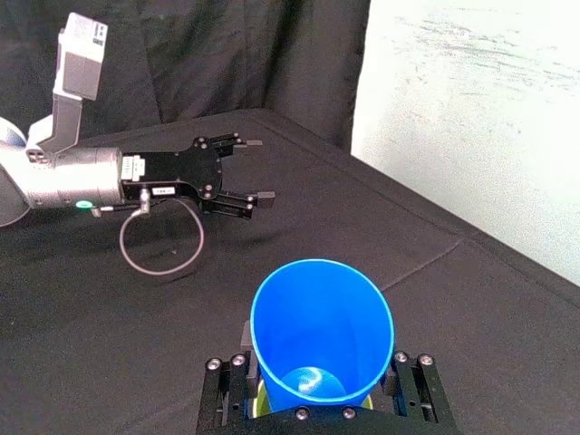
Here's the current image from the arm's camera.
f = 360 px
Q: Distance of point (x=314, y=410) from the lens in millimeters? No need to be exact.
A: about 126 mm
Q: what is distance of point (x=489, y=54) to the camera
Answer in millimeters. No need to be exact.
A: about 645 mm
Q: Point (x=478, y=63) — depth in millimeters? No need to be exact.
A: about 668 mm
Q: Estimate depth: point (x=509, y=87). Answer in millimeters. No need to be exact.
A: about 633 mm
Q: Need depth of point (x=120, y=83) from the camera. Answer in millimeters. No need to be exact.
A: about 679 mm
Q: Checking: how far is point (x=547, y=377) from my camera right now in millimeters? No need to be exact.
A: about 306 mm
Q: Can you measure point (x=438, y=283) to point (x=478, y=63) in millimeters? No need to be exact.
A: about 495 mm
